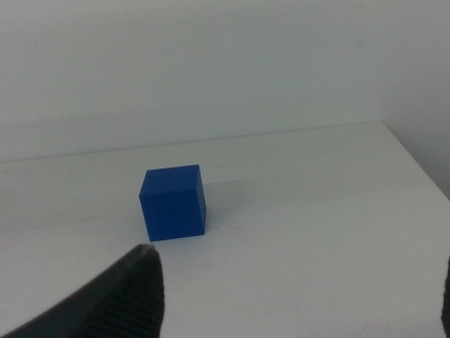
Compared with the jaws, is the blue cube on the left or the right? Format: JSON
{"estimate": "left"}
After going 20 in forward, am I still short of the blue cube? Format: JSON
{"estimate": false}
